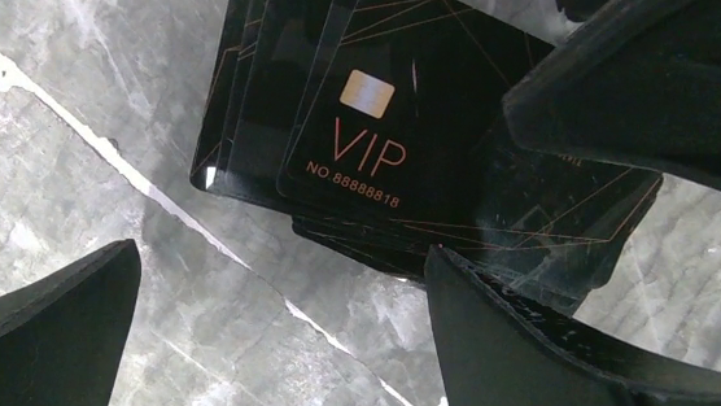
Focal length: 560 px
To center the gripper on the black cards @ (379, 135), go left or right?
right
Distance from the jaw tips to the black cards @ (379, 135) along the approach axis (cm)? Leave out the unit.
1.8
